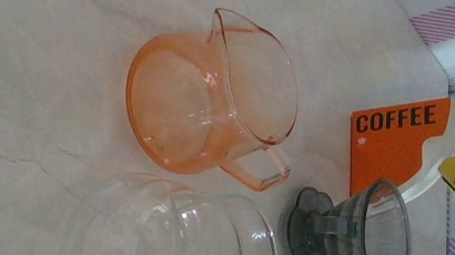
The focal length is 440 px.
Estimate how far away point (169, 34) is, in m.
0.336
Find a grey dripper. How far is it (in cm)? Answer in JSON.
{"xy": [357, 240], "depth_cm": 35.0}
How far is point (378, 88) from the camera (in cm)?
61.2
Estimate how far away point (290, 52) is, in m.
0.459
